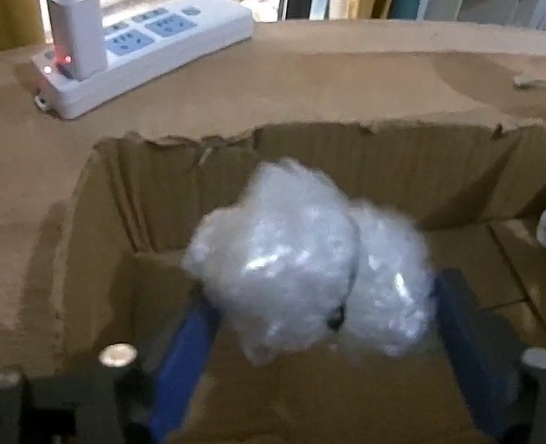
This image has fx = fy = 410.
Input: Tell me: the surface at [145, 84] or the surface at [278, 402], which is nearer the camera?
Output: The surface at [278, 402]
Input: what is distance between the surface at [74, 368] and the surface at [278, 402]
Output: 8.7 cm
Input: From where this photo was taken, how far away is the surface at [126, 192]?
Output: 16.4 cm
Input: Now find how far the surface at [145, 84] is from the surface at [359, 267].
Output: 25.0 cm
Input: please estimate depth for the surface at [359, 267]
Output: 10.1 cm
